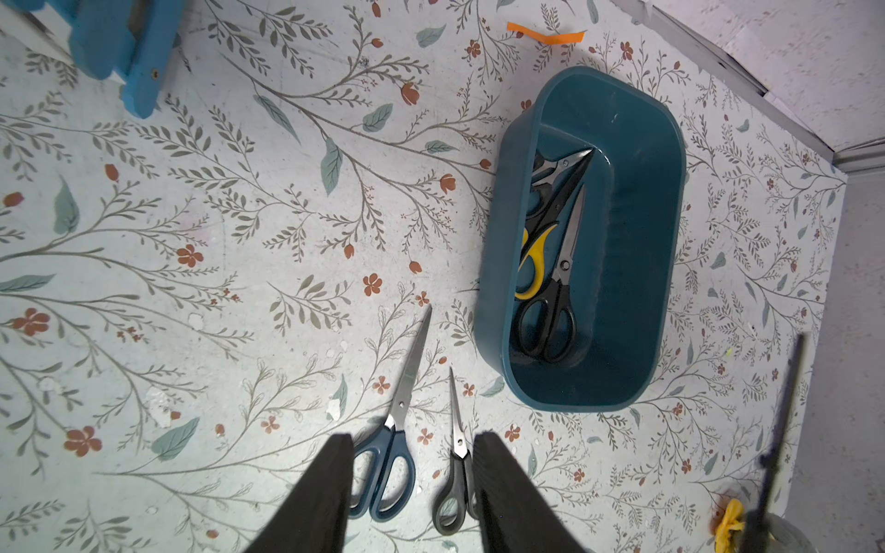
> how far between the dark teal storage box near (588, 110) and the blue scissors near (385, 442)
around 31.2 cm
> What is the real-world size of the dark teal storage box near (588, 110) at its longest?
around 24.5 cm
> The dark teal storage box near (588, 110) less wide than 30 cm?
yep
